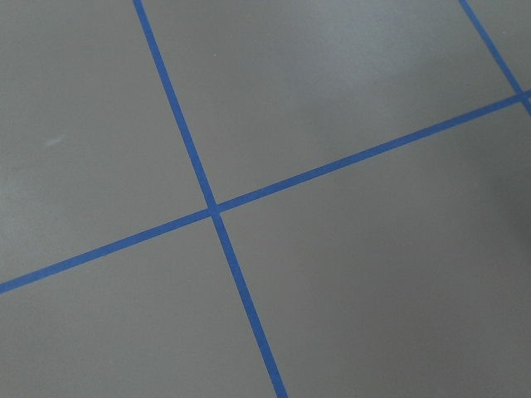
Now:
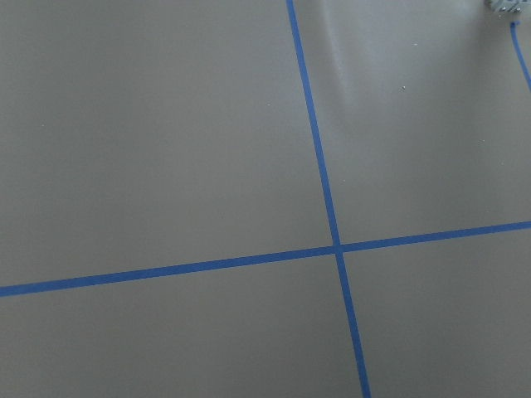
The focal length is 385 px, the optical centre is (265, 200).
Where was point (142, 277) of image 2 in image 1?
[350, 163]
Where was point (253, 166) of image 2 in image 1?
[413, 41]
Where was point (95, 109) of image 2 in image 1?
[253, 29]
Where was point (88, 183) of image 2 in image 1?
[272, 94]
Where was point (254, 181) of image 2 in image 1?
[419, 54]
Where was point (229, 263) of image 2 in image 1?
[424, 133]
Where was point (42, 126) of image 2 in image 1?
[214, 56]
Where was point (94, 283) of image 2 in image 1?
[311, 178]
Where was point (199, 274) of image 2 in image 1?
[400, 149]
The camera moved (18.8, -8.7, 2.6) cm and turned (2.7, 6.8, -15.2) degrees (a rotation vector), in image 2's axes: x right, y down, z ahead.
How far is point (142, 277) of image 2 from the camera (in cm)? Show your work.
In image 1: (350, 163)
Lens distortion: small
Corrected for the turn = (350, 163) rotated by (-2.7, -6.8, 15.2) degrees = (308, 199)
Shift in x = 308 - 142 = 166 px
Pixels from centre = 308 - 265 = 43 px
Depth = (focal length * move right - pixels from centre * move ahead) / shift = (385 * 18.8 - 43 * 2.6) / 166 = (7238 - 111.8) / 166 = 7126.2 / 166 = 42.9 cm
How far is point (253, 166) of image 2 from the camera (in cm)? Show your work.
In image 1: (413, 41)
Lens distortion: small
Corrected for the turn = (413, 41) rotated by (-2.7, -6.8, 15.2) degrees = (393, 104)
Shift in x = 393 - 253 = 140 px
Pixels from centre = 393 - 265 = 128 px
Depth = (focal length * move right - pixels from centre * move ahead) / shift = (385 * 18.8 - 128 * 2.6) / 140 = (7238 - 332.8) / 140 = 6905.2 / 140 = 49.3 cm
